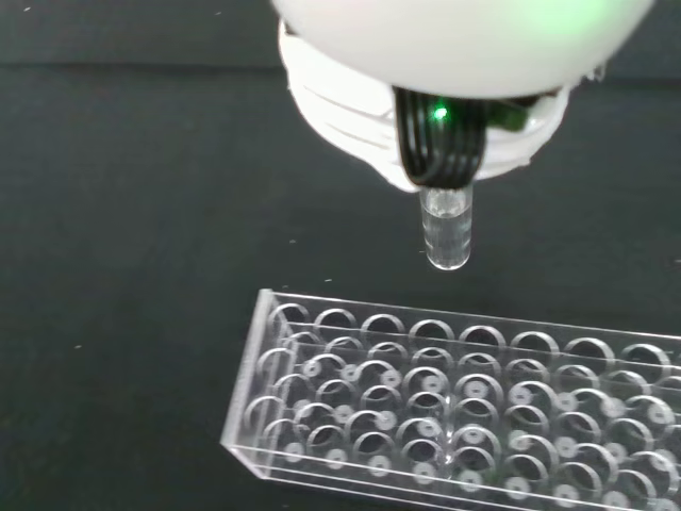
1. Which object has the greater depth, the spot at pixel (46, 383) or the spot at pixel (186, 72)?
the spot at pixel (186, 72)
2. Could you estimate how far the spot at pixel (118, 185) is from the camera?
47.0 cm
3. Less than 61 cm from the camera: is that where the rack at pixel (446, 410) is?
yep
